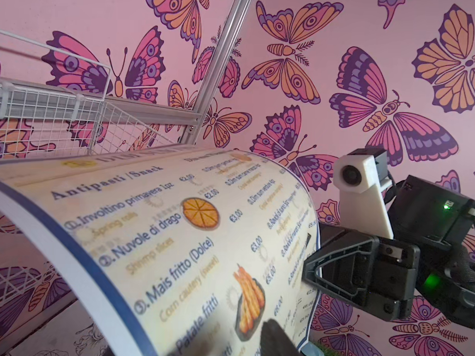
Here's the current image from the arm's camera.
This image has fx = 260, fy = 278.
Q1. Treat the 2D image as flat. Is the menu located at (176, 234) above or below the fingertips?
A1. The menu located at (176, 234) appears above the fingertips in the 2D image.

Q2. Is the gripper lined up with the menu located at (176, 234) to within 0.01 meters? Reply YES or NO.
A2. NO.

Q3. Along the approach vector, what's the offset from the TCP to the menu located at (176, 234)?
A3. Still 24 millimeters.

